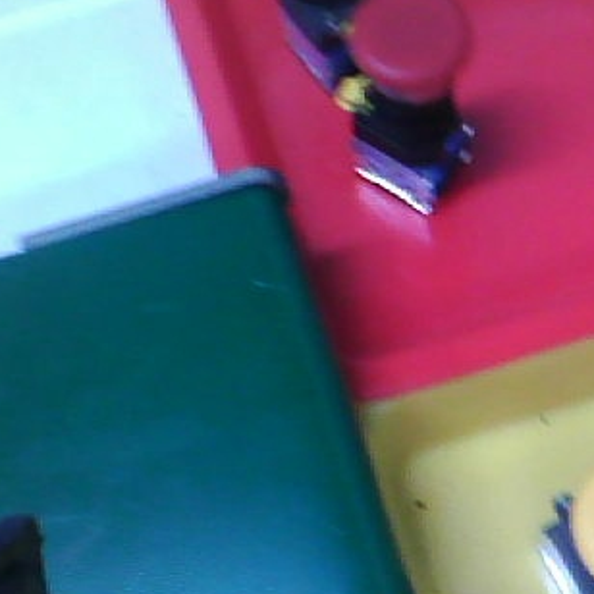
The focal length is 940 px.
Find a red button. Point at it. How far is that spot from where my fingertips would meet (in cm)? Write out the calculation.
Where the fingertips would meet: pixel (382, 580), depth: about 11.7 cm
Red button: pixel (411, 29), depth: about 29.9 cm
Forward = object depth - fingertip depth = 29.9 - 11.7 = 18.2 cm
Right of the fingertips: about 1.0 cm
Down from the fingertips: about -12.4 cm
Total distance = sqrt(forward^2 + right^2 + down^2) = sqrt(18.2^2 + 1.0^2 + (-12.4)^2) = 22.0 cm
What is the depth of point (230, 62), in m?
0.389
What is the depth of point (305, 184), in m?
0.372
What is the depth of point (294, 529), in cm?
24.8
